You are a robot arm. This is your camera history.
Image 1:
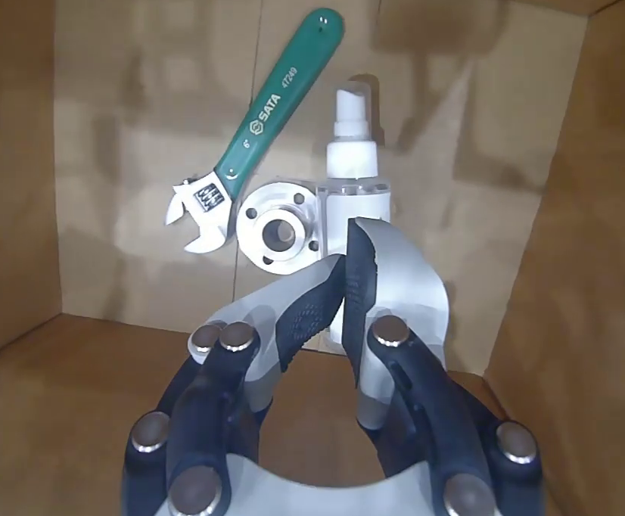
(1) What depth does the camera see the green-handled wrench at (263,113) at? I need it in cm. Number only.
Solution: 20.2
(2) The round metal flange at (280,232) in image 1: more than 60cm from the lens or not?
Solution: no
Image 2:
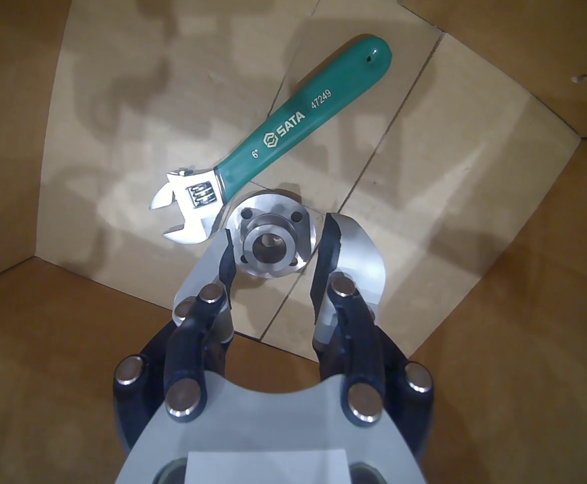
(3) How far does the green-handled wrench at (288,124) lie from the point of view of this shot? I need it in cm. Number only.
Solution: 12.5
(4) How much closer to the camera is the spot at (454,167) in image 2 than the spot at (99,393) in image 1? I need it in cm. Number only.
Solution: 3.9
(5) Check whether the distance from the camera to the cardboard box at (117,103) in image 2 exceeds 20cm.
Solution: no
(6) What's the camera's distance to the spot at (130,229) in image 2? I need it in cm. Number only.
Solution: 14.6
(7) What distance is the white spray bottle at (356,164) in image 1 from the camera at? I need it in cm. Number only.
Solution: 17.8
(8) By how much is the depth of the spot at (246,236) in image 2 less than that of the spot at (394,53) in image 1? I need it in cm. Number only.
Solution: 7.0
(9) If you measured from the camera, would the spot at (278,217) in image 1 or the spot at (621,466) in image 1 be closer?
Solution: spot at (621,466) in image 1
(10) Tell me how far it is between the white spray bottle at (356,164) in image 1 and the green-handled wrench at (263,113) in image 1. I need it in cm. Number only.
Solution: 6.4
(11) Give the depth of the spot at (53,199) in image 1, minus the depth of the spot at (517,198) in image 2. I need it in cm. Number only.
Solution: 7.5
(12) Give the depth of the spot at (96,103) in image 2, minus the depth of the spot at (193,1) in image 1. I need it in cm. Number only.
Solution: -7.6
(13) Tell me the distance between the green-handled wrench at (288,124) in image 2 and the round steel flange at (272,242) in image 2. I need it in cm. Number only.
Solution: 6.4
